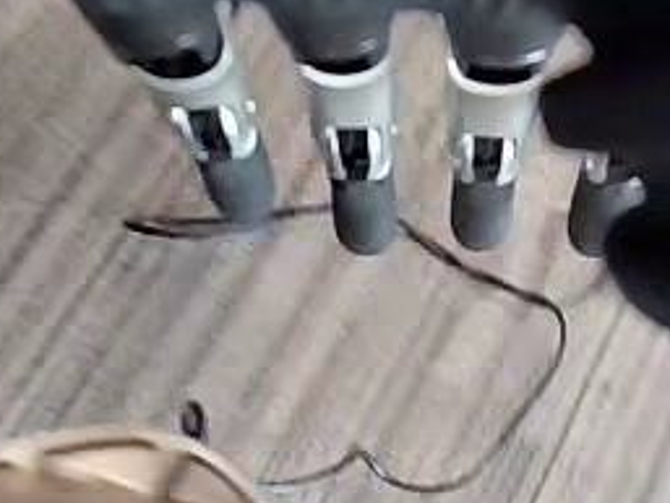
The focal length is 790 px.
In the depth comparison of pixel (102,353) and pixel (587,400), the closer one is pixel (102,353).
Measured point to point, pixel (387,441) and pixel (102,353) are 240 mm apart.
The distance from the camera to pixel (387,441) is 668 mm.
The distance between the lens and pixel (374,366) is 674 mm.
